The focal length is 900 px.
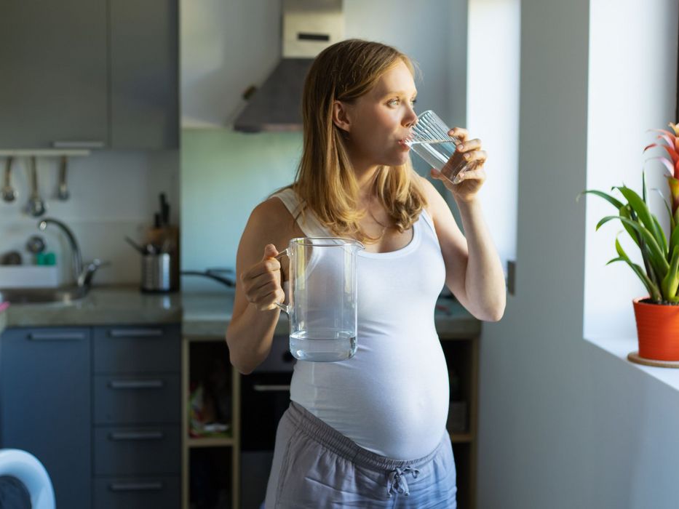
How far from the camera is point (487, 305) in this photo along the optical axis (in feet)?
5.10

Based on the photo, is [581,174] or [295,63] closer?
[581,174]

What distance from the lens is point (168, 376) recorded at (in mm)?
3034

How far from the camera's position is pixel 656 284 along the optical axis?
1.70m

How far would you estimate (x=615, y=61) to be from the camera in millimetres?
1919

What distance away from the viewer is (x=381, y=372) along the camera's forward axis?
145cm

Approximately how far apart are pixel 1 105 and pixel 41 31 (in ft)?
1.02

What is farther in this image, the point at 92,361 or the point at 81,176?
the point at 81,176

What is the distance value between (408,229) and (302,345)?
1.27ft

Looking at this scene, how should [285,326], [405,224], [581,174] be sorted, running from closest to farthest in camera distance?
[405,224], [581,174], [285,326]

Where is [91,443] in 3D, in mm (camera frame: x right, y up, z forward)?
(-839, -641, 3052)

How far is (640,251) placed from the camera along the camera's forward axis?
6.36ft

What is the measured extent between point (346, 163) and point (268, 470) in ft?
5.85

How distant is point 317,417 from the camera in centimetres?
148

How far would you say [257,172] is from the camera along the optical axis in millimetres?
3381

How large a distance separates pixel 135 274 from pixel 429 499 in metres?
2.43

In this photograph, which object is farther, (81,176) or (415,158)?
(81,176)

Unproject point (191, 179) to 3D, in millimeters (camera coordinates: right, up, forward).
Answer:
(-550, 281, 3362)

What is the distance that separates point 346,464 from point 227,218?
203 centimetres

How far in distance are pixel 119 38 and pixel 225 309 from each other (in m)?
1.12

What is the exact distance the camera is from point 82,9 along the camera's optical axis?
10.9 ft

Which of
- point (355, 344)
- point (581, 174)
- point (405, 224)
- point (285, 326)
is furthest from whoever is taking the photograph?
point (285, 326)

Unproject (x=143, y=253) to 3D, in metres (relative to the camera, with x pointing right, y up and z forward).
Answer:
(-0.75, 0.00, 3.46)
